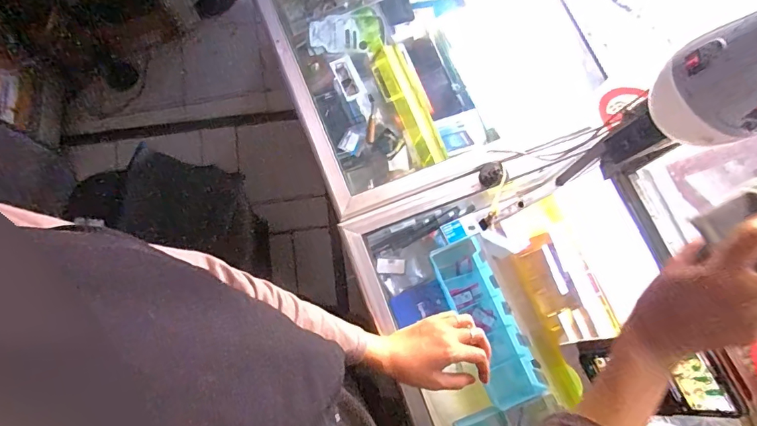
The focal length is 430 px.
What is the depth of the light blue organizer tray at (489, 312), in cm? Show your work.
Edge pixels: (449, 244), (522, 402)
Real size ≈ 29.0 cm
Size in pixels = √((522 − 449)² + (402 − 244)²) = 174 px
Depth = focal length × real size / size in pixels = 430 × 29.0 / 174 = 71.7 cm
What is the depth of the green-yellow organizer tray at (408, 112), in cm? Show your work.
Edge pixels: (382, 46), (435, 163)
Real size ≈ 24.9 cm
Size in pixels = √((435 − 382)² + (163 − 46)²) = 128 px
Depth = focal length × real size / size in pixels = 430 × 24.9 / 128 = 83.6 cm
